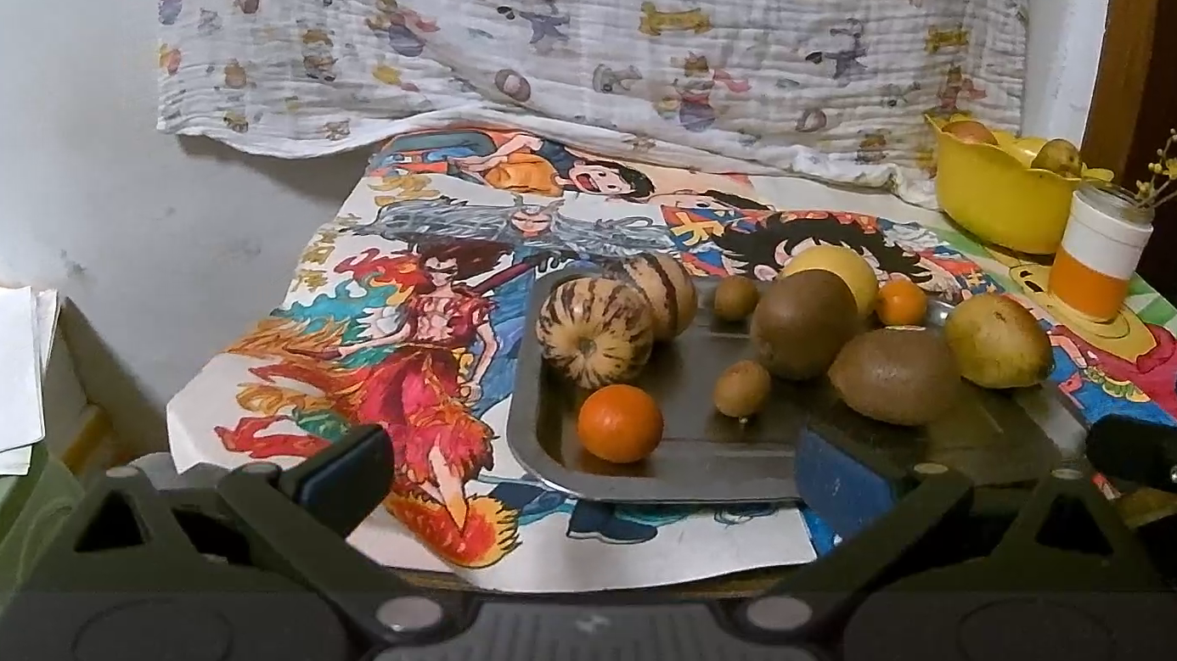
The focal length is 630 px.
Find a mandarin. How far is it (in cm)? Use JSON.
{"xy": [621, 424], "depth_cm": 24.0}
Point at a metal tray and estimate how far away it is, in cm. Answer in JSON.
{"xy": [527, 437], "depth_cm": 23.9}
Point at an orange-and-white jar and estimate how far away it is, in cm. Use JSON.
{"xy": [1103, 259], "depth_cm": 39.6}
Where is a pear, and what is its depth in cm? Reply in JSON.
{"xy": [999, 339], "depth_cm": 29.6}
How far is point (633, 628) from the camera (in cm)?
5.6
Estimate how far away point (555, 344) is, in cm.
28.0
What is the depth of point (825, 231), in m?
0.512
